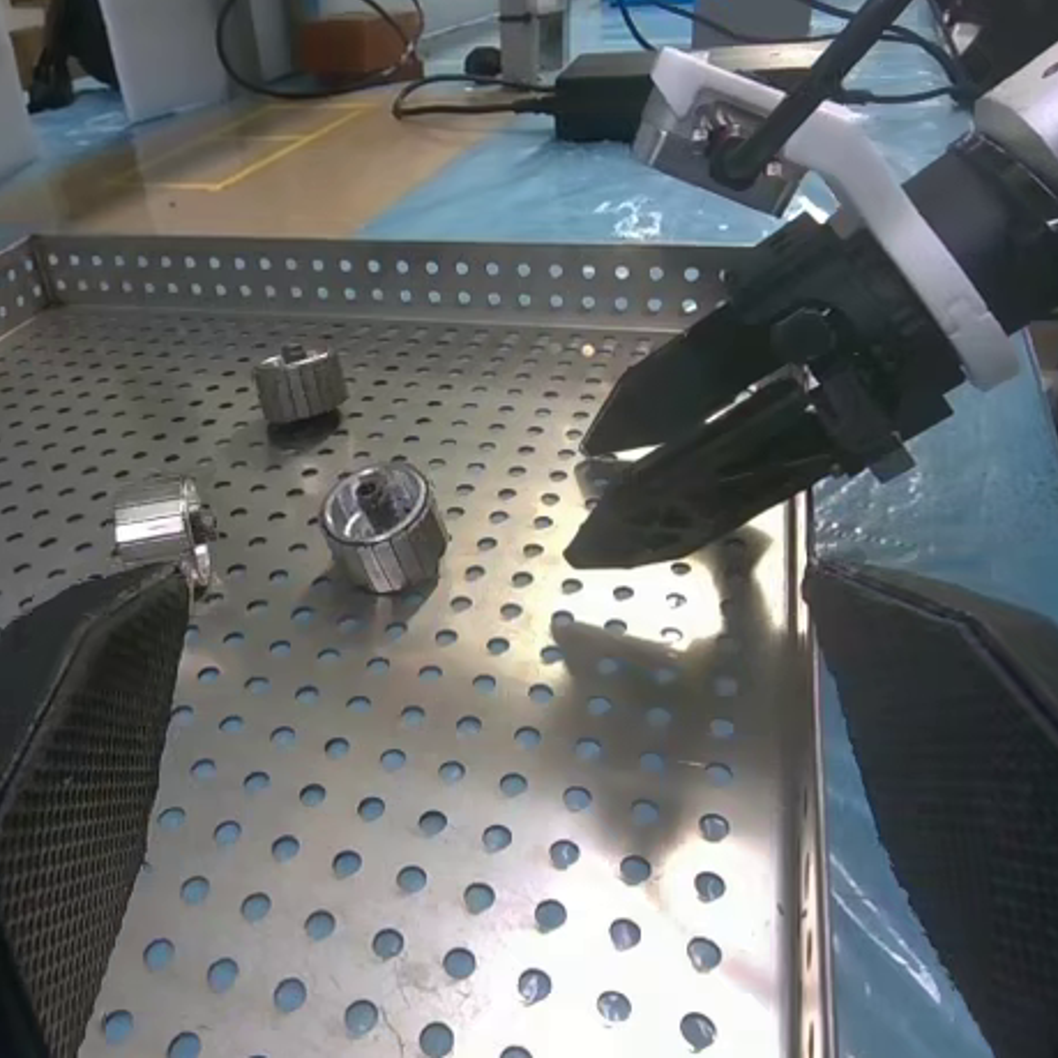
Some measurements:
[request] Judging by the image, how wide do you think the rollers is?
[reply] Approx. 3.4 centimetres.
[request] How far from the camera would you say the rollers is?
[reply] Approx. 28.7 centimetres.
